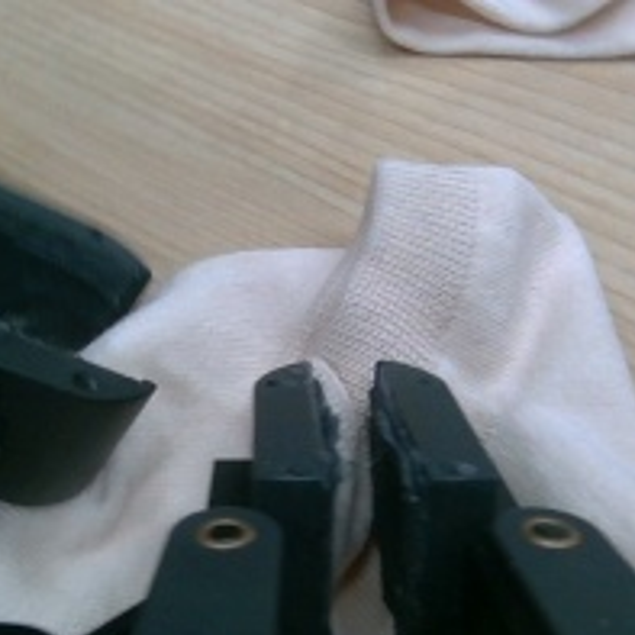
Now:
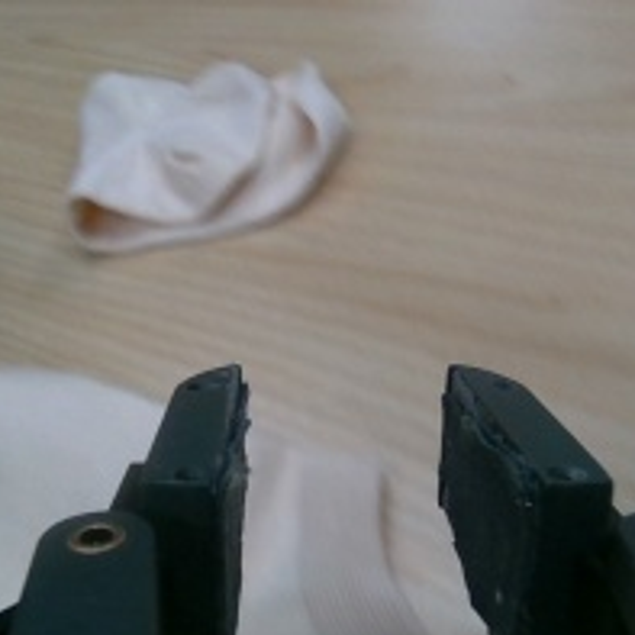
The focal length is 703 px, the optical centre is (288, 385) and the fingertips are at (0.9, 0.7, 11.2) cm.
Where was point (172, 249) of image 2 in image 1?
[509, 62]
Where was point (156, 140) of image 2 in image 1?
out of view
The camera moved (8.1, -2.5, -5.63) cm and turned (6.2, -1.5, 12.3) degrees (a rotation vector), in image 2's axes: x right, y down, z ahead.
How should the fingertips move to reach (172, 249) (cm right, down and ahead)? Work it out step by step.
In image 1: (509, 62)
Lens distortion: small
Without the rotation = (509, 62) rotated by (-6.2, 1.5, -12.3) degrees = (455, 108)
Parallax in x = 455 - 172 = 283 px
Pixels from centre = 455 - 288 = 167 px
Depth = (focal length · move right - pixels from centre · move ahead) / parallax = (703 · 8.1 - 167 · (-5.63)) / 283 = (5694.3 - (-940.21)) / 283 = 6634.51 / 283 = 23.4 cm
Right of the camera = (x - centre x) · depth / focal length = (172 - 288) · 23.4 / 703 = -3.9 cm
Down from the camera = (y - centre y) · depth / focal length = (249 - 385) · 23.4 / 703 = -4.5 cm
From the fingertips = (right, down, depth) - fingertips = (-3.9, -4.5, 23.4) - (0.9, 0.7, 11.2) = (-4.8, -5.2, 12.2) cm
Would the fingertips close on that exact spot? no
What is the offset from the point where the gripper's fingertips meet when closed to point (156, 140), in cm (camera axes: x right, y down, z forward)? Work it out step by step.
In image 1: out of view, so can't triangulate
Depth by eye ≈ 24.9 cm
Right of the camera = (x - centre x) · depth / focal length = (156 - 288) · 24.9 / 703 = -4.7 cm
Down from the camera = (y - centre y) · depth / focal length = (140 - 385) · 24.9 / 703 = -8.7 cm
From the fingertips = (right, down, depth) - fingertips = (-4.7, -8.7, 24.9) - (0.9, 0.7, 11.2) = (-5.6, -9.4, 13.7) cm
Would the fingertips close on that exact spot? no
